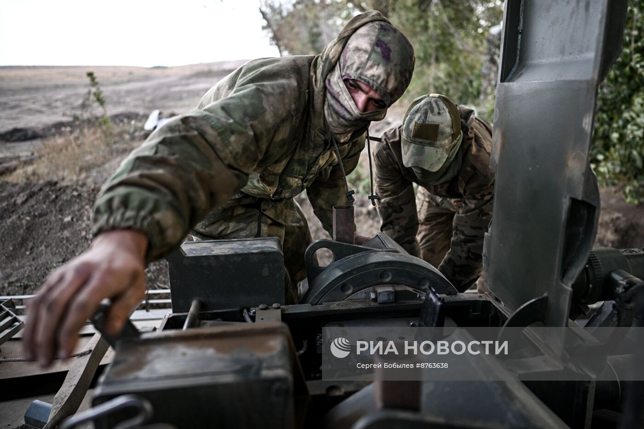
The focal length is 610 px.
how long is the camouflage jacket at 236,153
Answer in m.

0.80 m.

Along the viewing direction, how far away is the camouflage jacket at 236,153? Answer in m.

1.30 m.

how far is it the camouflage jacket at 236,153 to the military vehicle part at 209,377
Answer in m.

0.52 m.

